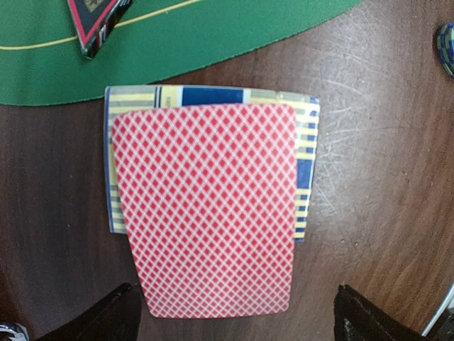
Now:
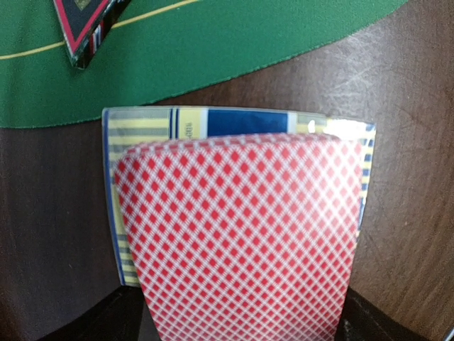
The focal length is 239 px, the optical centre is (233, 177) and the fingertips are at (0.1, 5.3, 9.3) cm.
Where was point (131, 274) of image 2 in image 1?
[120, 221]
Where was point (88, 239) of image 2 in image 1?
[86, 198]
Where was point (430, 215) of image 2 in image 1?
[394, 191]
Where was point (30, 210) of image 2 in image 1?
[38, 176]
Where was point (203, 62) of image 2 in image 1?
[184, 54]
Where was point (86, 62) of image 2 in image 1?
[93, 53]
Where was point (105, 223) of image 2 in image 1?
[101, 183]
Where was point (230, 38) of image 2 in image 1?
[206, 34]
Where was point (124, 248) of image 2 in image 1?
[115, 197]
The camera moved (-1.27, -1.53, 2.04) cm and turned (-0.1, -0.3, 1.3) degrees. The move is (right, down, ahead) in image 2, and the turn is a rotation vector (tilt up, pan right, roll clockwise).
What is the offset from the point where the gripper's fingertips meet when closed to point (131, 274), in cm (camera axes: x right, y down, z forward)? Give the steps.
Same point in image 1: (120, 221)
Lens distortion: too large to triangulate
Depth by eye ~ 7.8 cm
Right of the camera ~ -3.8 cm
Down from the camera ~ 3.6 cm
Offset = (right, down, depth) - fingertips = (-3.8, 3.6, 7.8) - (0.1, 5.3, 9.3) = (-3.9, -1.7, -1.5) cm
Would closing now pinch that exact spot? no
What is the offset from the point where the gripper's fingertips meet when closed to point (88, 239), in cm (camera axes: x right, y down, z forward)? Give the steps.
Same point in image 1: (86, 198)
Lens distortion: too large to triangulate
Depth by eye ~ 9.7 cm
Right of the camera ~ -6.9 cm
Down from the camera ~ 2.9 cm
Offset = (right, down, depth) - fingertips = (-6.9, 2.9, 9.7) - (0.1, 5.3, 9.3) = (-7.0, -2.4, 0.4) cm
Would closing now pinch that exact spot? no
